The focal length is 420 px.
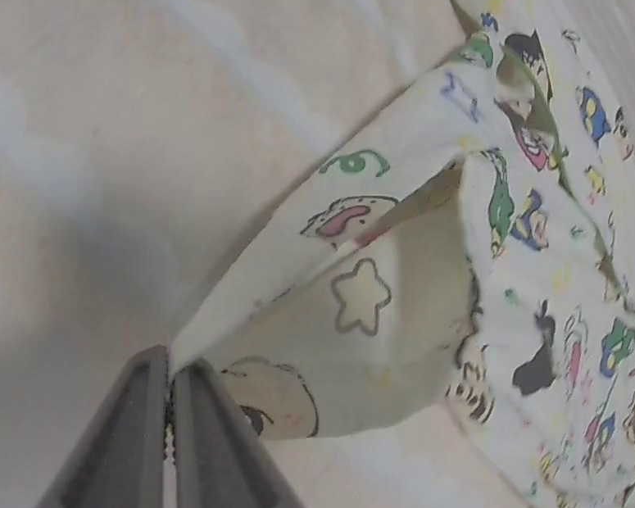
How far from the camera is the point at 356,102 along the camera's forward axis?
16.6 cm

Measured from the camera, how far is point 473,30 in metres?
0.230

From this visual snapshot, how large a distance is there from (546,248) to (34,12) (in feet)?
0.819

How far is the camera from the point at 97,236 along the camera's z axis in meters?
0.102

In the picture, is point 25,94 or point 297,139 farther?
point 297,139

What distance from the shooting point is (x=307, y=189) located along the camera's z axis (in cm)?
12.8

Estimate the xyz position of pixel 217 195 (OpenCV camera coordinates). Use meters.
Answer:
(-0.029, -0.017, 0.124)

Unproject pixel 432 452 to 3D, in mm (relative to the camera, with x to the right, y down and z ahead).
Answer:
(51, 83, 184)

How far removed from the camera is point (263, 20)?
0.141 metres

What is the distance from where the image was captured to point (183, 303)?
11.5cm

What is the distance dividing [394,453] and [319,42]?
162mm

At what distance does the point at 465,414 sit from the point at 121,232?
15.7cm

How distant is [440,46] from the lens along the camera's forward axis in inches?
8.22

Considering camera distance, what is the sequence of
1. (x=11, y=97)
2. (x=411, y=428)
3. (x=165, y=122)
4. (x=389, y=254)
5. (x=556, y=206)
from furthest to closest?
(x=556, y=206), (x=411, y=428), (x=389, y=254), (x=165, y=122), (x=11, y=97)

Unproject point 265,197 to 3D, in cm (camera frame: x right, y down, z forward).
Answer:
(-1.6, -1.7, 13.3)

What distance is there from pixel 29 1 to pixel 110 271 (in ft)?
0.273

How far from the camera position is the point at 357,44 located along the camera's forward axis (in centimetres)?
17.2

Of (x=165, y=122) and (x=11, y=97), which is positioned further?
(x=165, y=122)

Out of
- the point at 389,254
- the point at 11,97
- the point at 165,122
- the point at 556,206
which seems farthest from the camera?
the point at 556,206

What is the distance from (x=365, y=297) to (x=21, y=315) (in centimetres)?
9.7

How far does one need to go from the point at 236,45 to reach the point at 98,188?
0.232ft

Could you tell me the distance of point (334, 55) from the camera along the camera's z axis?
0.162 m

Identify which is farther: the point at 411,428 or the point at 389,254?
the point at 411,428
